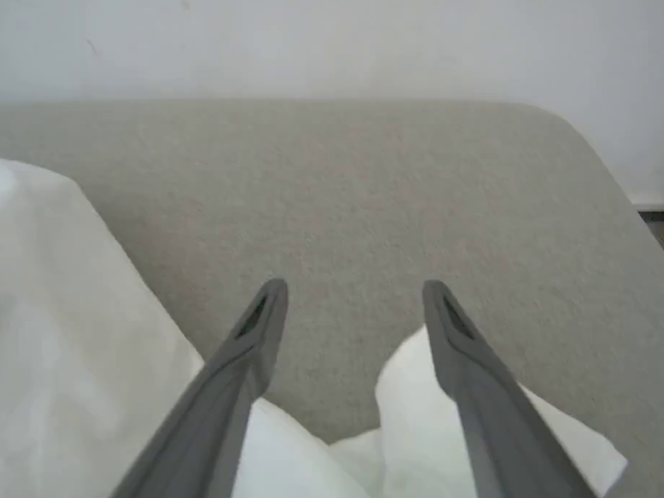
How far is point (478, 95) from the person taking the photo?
0.476 metres

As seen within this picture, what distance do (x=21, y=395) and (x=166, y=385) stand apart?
0.059m

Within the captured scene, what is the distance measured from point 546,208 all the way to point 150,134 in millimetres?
349

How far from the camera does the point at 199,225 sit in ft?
0.850

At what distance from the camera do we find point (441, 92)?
472 mm

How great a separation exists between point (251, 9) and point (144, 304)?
349 millimetres

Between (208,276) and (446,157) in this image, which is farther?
(446,157)

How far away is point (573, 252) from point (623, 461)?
0.140m

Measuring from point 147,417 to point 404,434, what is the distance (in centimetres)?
12.7

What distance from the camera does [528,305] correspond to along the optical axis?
0.756ft

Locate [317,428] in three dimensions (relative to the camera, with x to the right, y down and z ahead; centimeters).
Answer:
(-0.8, 9.4, 18.8)

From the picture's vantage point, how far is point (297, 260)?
0.794 feet

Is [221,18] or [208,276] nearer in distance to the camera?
[208,276]

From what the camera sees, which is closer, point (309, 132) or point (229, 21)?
point (309, 132)

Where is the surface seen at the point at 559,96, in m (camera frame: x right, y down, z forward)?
(0.320, -0.216, 0.476)

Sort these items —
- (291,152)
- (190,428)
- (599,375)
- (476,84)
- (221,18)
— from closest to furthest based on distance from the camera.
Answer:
(190,428)
(599,375)
(291,152)
(221,18)
(476,84)

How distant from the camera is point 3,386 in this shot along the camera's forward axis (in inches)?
6.37

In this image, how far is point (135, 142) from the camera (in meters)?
0.319

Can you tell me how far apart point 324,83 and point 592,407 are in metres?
0.438

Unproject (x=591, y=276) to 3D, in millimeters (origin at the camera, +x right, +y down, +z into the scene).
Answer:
(190, 20, 247)

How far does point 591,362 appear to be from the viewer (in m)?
0.211

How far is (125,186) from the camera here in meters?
0.284

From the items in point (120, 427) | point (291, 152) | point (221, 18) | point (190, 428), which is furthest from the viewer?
point (221, 18)
